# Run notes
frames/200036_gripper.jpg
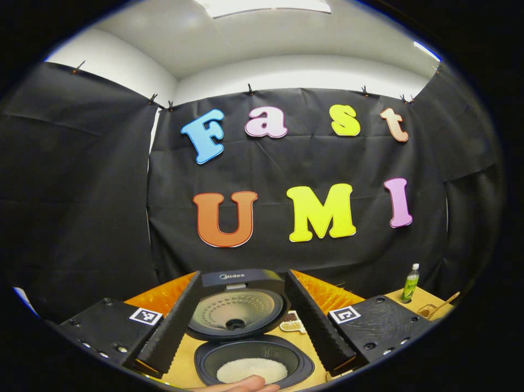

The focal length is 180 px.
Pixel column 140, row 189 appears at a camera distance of 73.7 cm.
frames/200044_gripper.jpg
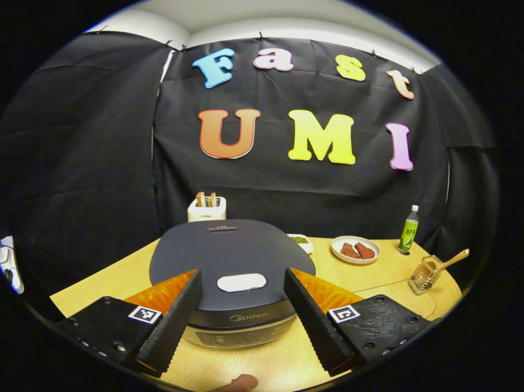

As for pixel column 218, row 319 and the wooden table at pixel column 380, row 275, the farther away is the wooden table at pixel column 380, row 275.
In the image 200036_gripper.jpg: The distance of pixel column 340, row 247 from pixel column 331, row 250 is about 5.3 cm.
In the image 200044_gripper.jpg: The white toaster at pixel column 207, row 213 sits 49.7 cm from the camera.
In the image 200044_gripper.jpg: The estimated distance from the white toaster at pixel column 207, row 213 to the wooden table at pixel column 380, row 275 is 55.8 cm.
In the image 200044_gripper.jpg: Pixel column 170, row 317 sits 6.3 cm from the camera.
